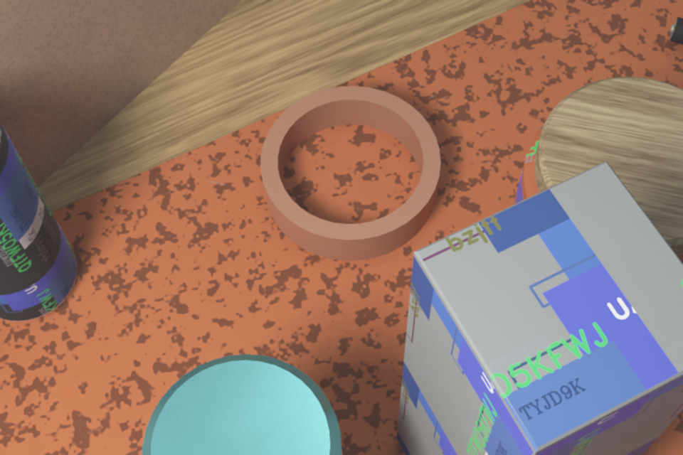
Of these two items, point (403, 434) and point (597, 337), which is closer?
point (597, 337)

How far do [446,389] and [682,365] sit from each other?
0.281 feet

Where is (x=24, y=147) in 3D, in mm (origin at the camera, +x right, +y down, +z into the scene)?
(-163, -41, 526)

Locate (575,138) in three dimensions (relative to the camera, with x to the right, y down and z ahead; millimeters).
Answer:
(94, -36, 411)

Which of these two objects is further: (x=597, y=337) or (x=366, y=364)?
(x=366, y=364)

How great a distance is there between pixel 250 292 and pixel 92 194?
0.349ft

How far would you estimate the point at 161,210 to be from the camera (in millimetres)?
547

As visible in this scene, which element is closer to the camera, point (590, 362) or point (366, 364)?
point (590, 362)

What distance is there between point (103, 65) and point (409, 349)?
259 mm

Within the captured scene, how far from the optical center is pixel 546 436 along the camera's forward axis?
11.07 inches

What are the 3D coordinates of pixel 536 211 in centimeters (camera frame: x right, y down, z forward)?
(6.0, -0.5, 31.4)

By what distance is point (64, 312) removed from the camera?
0.520 m

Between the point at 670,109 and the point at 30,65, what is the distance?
296 millimetres

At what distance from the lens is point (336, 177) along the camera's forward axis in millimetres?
554

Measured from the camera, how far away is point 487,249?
1.011 feet

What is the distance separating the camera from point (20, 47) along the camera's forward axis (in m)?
0.480

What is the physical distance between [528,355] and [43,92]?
0.317 m

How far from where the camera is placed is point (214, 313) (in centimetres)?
51.8

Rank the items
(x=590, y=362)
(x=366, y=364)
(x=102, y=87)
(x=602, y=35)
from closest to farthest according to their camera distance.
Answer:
(x=590, y=362), (x=366, y=364), (x=102, y=87), (x=602, y=35)

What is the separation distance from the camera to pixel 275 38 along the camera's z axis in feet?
1.965

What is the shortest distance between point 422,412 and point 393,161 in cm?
19.2

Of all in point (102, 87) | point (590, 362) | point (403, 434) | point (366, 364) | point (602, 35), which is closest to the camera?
point (590, 362)

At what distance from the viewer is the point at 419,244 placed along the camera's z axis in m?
0.534
